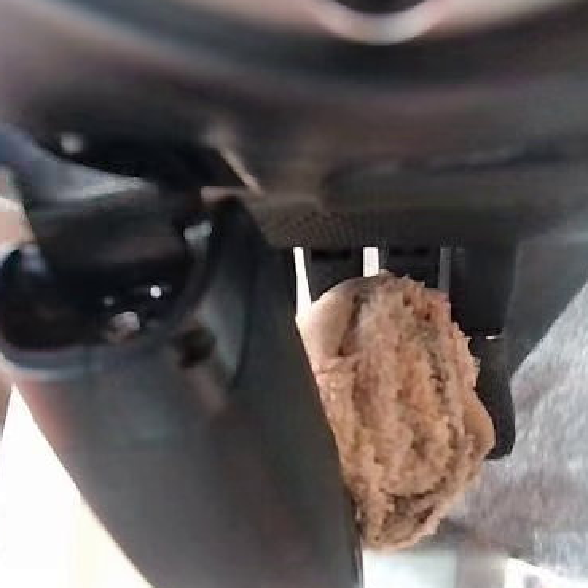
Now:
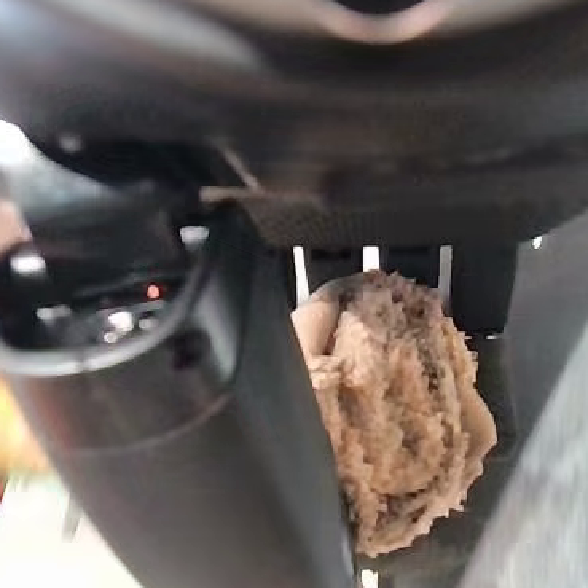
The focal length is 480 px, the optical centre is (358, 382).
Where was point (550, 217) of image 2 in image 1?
on the gripper
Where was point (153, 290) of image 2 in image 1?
moved
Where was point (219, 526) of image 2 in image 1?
on the gripper
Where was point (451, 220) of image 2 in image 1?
on the gripper
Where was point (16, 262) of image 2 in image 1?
on the gripper
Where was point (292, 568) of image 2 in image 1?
on the gripper
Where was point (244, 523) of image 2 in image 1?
on the gripper
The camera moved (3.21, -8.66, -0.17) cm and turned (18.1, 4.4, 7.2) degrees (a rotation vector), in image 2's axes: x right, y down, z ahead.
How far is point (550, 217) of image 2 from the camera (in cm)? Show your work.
In image 1: it moves with the camera, so can't triangulate
Depth: about 6.4 cm
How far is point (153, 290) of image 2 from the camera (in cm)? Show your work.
In image 1: it moved, so can't triangulate
Depth: about 5.8 cm
